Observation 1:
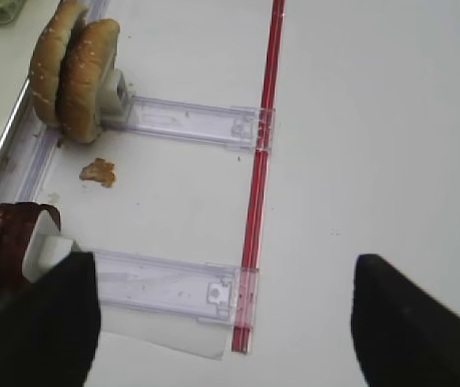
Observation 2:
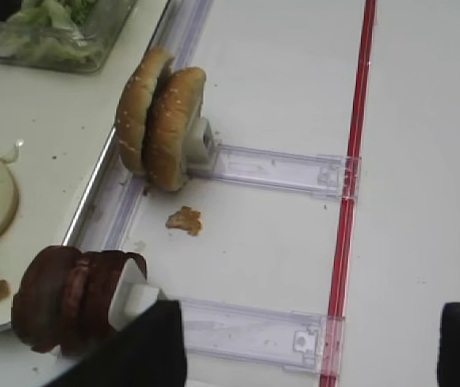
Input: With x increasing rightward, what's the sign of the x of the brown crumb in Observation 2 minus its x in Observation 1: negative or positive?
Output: Positive
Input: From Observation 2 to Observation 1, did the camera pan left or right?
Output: Right
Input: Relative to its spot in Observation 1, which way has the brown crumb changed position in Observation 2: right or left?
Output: Right
